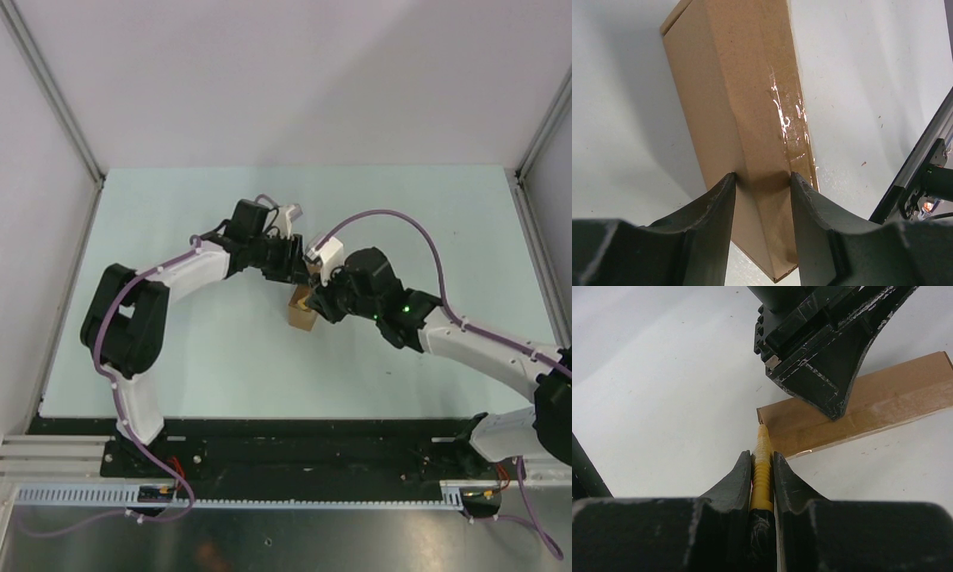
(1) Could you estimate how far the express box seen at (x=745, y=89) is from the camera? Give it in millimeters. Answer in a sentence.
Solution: In camera coordinates, the express box seen at (x=745, y=89) has a depth of 122 millimeters.
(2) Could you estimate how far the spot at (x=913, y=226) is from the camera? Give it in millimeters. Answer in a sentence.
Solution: In camera coordinates, the spot at (x=913, y=226) has a depth of 33 millimeters.
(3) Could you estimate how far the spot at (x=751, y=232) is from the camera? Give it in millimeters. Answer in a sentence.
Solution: In camera coordinates, the spot at (x=751, y=232) has a depth of 153 millimeters.
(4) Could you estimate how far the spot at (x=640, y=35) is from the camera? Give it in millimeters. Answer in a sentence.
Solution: In camera coordinates, the spot at (x=640, y=35) has a depth of 169 millimeters.
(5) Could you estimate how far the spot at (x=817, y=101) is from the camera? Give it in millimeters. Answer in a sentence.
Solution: In camera coordinates, the spot at (x=817, y=101) has a depth of 282 millimeters.
